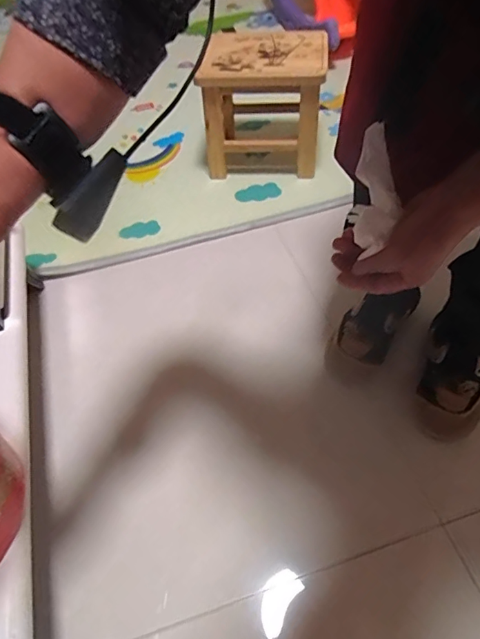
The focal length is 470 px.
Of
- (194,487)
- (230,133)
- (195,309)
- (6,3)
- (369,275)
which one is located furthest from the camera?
(6,3)

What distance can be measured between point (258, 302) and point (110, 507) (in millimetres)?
417

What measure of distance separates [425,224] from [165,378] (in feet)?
1.61

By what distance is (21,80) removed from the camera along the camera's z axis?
293 mm

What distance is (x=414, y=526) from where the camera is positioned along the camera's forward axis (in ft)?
1.97

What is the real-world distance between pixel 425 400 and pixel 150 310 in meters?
0.48

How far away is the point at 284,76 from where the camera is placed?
2.948ft

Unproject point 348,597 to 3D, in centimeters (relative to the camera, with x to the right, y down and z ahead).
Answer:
(13.1, 33.4, 56.0)

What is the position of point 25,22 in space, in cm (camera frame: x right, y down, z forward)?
(-13.2, -18.4, 28.7)

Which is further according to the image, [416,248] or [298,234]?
[298,234]

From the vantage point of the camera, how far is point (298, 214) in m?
1.00

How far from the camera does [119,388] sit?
2.444 feet

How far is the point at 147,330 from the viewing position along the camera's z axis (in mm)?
812

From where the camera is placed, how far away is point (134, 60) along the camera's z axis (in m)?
0.32

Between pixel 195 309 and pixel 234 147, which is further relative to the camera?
pixel 234 147

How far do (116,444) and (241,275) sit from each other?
383 mm

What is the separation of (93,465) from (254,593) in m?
0.28

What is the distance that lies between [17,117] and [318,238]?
2.339ft

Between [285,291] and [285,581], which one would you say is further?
[285,291]

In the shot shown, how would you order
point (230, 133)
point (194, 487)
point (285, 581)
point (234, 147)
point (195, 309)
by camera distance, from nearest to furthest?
point (285, 581) → point (194, 487) → point (195, 309) → point (234, 147) → point (230, 133)

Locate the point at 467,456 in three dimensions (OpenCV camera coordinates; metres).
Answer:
(0.321, 0.194, 0.655)

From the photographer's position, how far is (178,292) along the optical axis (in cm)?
86.6

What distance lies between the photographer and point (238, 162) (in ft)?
3.73
